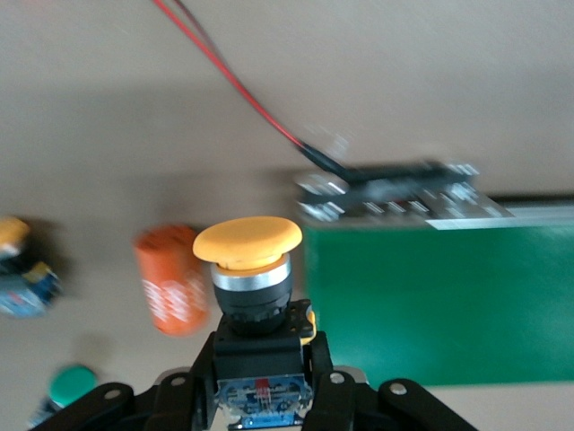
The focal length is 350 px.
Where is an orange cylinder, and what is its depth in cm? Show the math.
Position in the image: (171, 280)
Opposite edges: (163, 226), (182, 334)
Apparent size = sqrt((182 - 163)^2 + (334 - 226)^2) = 110 px
Actual size: about 9.0 cm
Distance = focal length * actual size / apparent size = 350 * 9.0 / 110 = 28.6 cm
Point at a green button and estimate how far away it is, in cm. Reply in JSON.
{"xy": [72, 384], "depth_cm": 33.3}
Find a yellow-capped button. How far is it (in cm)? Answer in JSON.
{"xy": [247, 244], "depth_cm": 11.8}
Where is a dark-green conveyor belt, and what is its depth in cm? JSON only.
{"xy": [439, 306], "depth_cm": 24.4}
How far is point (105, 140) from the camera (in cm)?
25.6
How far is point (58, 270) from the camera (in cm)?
30.4
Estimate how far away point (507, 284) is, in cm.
23.7
